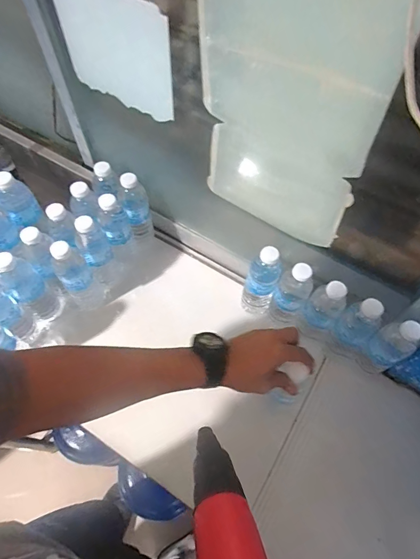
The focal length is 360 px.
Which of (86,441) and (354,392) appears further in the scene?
(86,441)

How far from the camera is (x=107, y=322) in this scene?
78.1 centimetres

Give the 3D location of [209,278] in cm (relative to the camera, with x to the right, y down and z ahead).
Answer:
(-0.2, -0.2, 81.4)

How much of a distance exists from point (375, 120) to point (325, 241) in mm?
217

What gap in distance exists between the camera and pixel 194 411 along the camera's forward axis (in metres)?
0.690

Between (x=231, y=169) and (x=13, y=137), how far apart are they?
0.542m

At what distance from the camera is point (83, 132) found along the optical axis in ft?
2.377

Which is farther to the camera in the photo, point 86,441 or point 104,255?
point 86,441

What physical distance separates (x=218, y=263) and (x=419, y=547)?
0.630m

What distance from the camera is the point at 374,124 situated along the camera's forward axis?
1.329 ft

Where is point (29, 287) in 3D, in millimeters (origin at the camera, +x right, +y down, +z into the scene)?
(-333, 15, 661)

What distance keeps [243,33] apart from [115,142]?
1.238ft

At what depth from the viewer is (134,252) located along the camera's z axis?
2.786 ft

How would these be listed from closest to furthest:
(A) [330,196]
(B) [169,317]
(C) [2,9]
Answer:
1. (A) [330,196]
2. (B) [169,317]
3. (C) [2,9]

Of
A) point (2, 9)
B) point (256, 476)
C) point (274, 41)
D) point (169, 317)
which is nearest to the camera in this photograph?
point (274, 41)

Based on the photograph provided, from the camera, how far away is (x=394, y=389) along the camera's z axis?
2.328 ft

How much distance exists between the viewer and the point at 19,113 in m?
1.577

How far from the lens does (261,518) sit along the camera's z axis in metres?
0.620

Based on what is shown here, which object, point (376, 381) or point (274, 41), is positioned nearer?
point (274, 41)

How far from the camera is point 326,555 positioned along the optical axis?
0.596 meters

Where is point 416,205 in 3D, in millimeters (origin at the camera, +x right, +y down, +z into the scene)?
(419, -150, 731)

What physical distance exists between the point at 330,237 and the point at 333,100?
221mm

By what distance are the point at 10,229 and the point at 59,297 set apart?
0.167m
